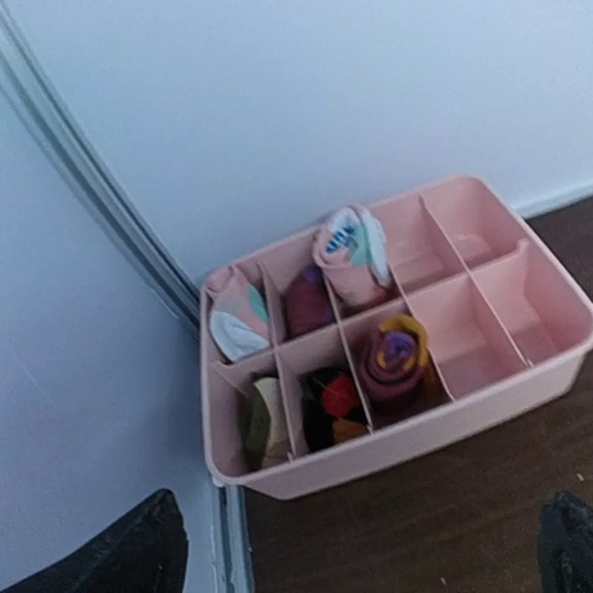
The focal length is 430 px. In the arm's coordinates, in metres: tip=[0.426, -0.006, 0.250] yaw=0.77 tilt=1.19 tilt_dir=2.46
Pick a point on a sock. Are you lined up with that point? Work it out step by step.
Sock: at (239, 320)
Where the gripper would land if lowered vertically: (456, 587)
Offset right in the image ≈ -0.158 m
Offset up in the image ≈ 0.218 m
Image right, in the arm's axes = (cos(yaw), sin(yaw)) = (cos(0.77), sin(0.77)) = (0.718, 0.696)
Image up, in the arm's axes = (-sin(yaw), cos(yaw)) = (-0.696, 0.718)
Move = offset right · image right + offset up · image up = -0.158 · (0.718, 0.696) + 0.218 · (-0.696, 0.718) = (-0.265, 0.047) m
Target = tip + move = (0.426, -0.006) + (-0.265, 0.047) = (0.161, 0.041) m
Length of the move = √((-0.265)² + 0.047²) = 0.269 m
Lined up (within 0.02 m)? 0.269 ≥ 0.02, so no
